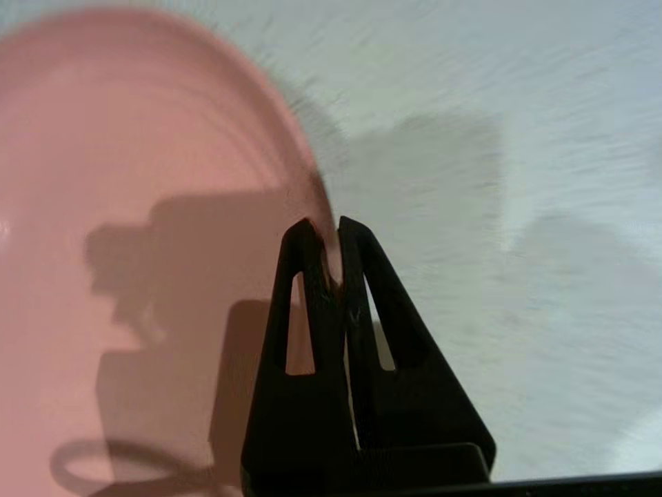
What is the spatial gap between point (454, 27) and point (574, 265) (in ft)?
0.349

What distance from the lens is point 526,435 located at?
0.165 metres

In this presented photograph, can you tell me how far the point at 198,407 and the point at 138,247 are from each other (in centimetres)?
6.5

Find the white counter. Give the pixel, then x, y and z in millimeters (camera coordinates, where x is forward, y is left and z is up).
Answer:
[554, 206], at (179, -86, 16)

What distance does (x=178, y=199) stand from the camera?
0.169 m

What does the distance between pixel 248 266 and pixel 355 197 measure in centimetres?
4.9

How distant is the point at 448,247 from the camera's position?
0.573 ft

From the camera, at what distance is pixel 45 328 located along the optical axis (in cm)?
17.5

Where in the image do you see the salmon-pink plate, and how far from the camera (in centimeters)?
(70,206), 17.6 centimeters

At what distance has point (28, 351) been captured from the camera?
175 mm

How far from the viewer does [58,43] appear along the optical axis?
166 millimetres

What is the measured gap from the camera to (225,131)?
165 mm

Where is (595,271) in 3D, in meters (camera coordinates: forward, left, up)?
(0.176, -0.100, -0.009)

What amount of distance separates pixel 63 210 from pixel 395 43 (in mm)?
152

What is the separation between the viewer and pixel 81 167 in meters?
0.175

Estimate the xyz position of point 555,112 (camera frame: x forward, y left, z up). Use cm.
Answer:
(18.5, -8.9, 5.4)
